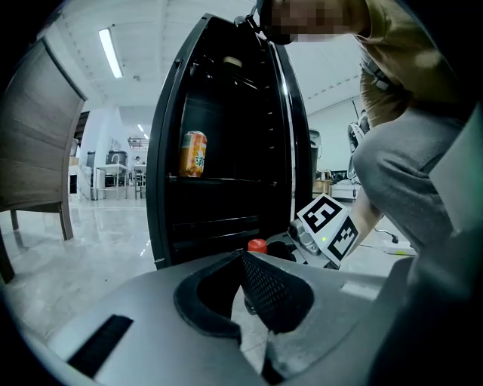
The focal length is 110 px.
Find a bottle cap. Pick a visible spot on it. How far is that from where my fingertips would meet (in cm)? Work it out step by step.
Where the fingertips would meet: pixel (248, 245), depth ≈ 11.0 cm
Bottle cap: pixel (257, 246), depth ≈ 16.3 cm
Forward = object depth - fingertip depth = 16.3 - 11.0 = 5.3 cm
Right of the fingertips ≈ 1.9 cm
Down from the fingertips ≈ 2.8 cm
Total distance = √(forward² + right² + down²) = √(5.3² + 1.9² + 2.8²) = 6.3 cm
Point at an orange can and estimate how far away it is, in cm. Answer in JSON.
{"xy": [192, 154], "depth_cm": 24.2}
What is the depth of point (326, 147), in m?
2.566
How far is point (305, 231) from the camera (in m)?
0.170
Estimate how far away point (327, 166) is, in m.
2.617
